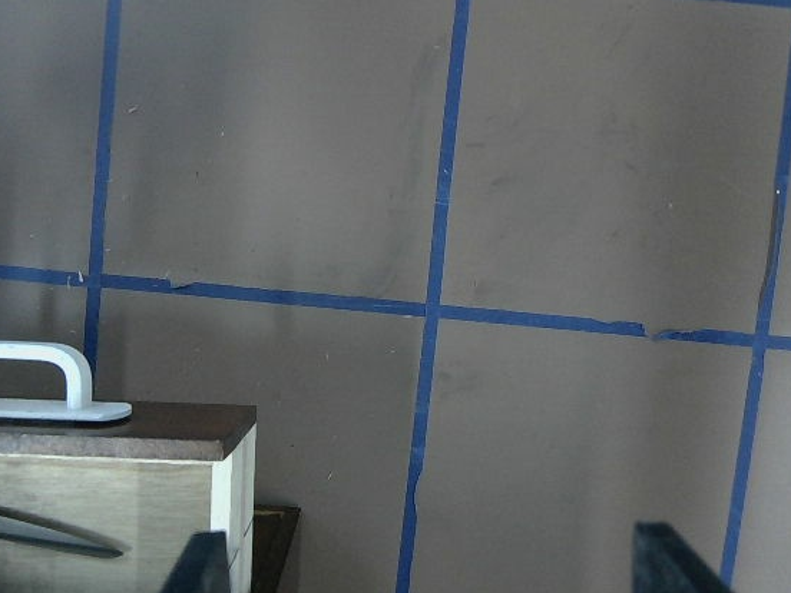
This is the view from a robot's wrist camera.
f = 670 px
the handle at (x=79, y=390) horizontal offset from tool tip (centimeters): 18 to the left
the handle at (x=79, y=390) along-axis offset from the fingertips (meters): 0.20
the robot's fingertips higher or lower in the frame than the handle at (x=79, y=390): lower
